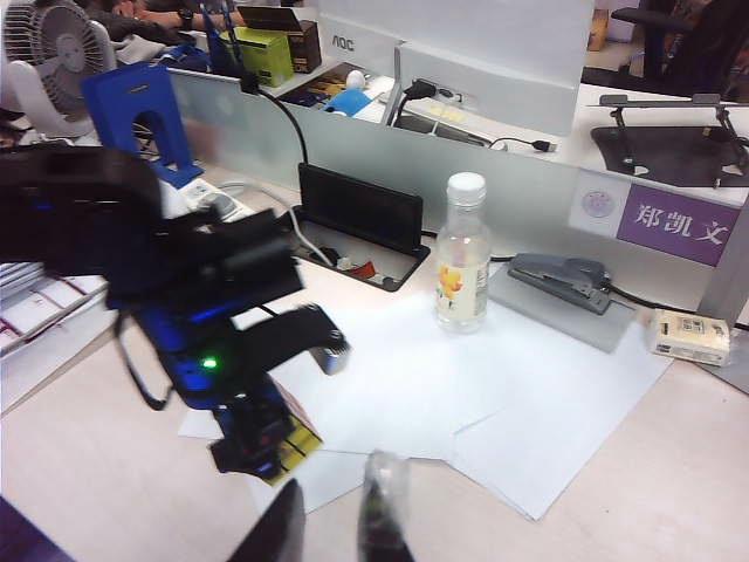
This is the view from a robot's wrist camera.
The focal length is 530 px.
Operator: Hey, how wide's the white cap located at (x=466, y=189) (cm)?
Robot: 4.0 cm, roughly.
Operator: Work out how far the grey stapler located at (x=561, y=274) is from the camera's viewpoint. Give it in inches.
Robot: The camera is 28.1 in from the grey stapler located at (x=561, y=274).
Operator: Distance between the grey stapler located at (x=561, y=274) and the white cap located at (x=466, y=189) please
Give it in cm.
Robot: ~22.6 cm
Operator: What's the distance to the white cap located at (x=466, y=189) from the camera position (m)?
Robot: About 0.571 m.
